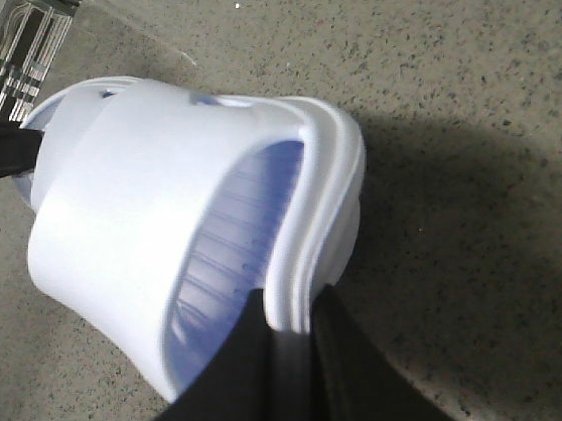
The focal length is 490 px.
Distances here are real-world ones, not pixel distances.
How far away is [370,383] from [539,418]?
0.12m

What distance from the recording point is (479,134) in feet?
0.68

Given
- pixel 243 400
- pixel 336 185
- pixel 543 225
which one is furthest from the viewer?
pixel 543 225

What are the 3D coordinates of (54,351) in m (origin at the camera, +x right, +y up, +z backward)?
(-0.185, -0.115, -0.417)

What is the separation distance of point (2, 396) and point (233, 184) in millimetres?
445

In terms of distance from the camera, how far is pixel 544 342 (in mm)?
168

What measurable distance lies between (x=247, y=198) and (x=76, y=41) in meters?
0.62

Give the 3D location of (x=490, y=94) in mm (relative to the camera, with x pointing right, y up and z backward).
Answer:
(90, 50, -208)

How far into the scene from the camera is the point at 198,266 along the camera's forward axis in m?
0.14

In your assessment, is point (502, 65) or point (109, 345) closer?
point (502, 65)

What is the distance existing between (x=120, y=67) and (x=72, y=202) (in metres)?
0.41

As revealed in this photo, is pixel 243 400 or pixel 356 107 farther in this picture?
pixel 356 107

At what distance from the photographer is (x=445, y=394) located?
0.608 feet

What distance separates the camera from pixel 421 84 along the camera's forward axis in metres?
0.23

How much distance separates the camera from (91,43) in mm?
604

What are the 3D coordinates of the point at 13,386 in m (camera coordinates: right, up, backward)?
(-0.237, -0.155, -0.452)

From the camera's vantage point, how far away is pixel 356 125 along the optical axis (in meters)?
0.12

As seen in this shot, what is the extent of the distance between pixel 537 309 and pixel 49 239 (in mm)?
162

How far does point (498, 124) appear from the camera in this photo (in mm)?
202

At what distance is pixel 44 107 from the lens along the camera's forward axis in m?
0.32

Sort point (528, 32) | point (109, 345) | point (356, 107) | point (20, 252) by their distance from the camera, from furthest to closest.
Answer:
1. point (20, 252)
2. point (109, 345)
3. point (356, 107)
4. point (528, 32)

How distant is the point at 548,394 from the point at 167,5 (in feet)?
1.49

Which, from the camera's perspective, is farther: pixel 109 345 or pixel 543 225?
pixel 109 345
